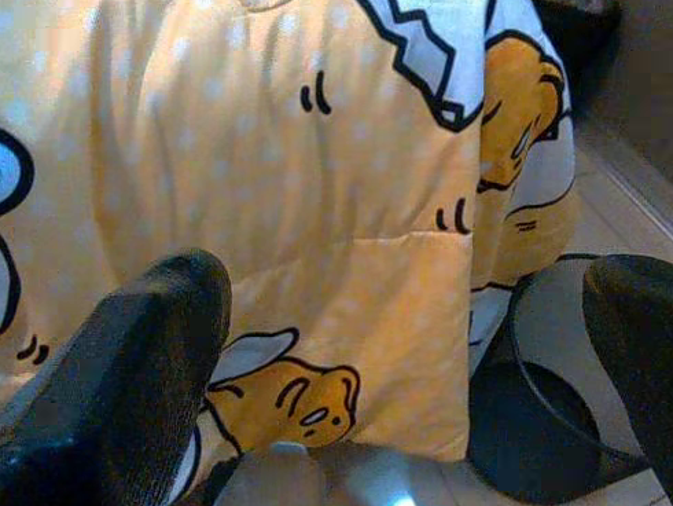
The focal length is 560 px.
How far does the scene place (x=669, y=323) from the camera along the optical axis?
77 millimetres

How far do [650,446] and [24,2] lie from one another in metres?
0.287

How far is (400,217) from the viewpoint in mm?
382

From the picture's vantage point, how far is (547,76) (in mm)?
399

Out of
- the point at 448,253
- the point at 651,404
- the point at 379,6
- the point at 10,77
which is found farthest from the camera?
the point at 448,253

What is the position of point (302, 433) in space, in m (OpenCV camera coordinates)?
(-0.029, 0.157, 0.501)

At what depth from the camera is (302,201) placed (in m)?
0.343

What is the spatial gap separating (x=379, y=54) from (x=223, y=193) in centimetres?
11.8

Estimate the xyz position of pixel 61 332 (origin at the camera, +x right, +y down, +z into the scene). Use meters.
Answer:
(-0.146, 0.042, 0.310)

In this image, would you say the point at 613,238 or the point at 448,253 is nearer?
the point at 448,253

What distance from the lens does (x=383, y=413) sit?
0.484 m

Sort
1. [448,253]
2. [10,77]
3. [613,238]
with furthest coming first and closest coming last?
[613,238] > [448,253] > [10,77]

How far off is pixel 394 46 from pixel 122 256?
7.45 inches

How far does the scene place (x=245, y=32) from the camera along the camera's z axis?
0.283 meters

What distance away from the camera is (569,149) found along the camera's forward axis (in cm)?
46.9

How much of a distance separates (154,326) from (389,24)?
279 millimetres

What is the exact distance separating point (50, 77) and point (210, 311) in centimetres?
20.4

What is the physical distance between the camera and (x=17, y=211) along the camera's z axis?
26.2cm

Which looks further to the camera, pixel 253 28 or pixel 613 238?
pixel 613 238

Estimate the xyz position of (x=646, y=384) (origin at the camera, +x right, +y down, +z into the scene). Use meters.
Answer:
(0.048, 0.020, 0.085)

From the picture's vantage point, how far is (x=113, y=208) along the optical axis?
285 millimetres

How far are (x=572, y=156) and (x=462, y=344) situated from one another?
194 millimetres

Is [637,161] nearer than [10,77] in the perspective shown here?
No
